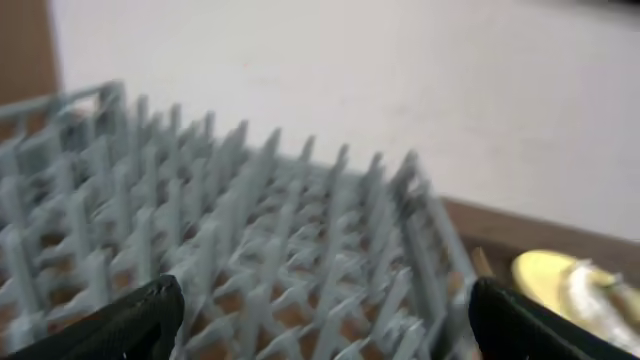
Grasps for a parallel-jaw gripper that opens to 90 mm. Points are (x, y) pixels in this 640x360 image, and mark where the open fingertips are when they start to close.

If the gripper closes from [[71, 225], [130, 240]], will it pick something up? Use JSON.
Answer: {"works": false, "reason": "finger_hits_object"}

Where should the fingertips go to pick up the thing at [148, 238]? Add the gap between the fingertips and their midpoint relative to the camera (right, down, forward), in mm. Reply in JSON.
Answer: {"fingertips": [[105, 245], [179, 237]], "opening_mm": 54, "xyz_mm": [-147, 50, 266]}

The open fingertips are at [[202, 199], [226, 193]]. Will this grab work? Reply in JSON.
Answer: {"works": false, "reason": "finger_hits_object"}

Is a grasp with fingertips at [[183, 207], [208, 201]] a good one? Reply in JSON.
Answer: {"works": true}

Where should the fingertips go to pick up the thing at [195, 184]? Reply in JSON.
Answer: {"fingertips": [[181, 206], [208, 200]]}

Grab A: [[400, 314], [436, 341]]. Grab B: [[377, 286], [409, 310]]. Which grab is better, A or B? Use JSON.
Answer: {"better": "B", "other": "misses"}

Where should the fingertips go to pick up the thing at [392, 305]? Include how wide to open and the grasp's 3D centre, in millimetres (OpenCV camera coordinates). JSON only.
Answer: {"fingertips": [[372, 285], [413, 312]], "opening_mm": 39, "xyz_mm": [59, 100, 273]}

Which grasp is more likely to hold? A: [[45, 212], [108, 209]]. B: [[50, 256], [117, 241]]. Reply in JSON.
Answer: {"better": "A", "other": "slips"}

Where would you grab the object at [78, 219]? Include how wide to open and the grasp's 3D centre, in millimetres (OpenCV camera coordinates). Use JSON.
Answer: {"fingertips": [[57, 223], [99, 218]], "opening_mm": 34, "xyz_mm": [-242, 41, 320]}

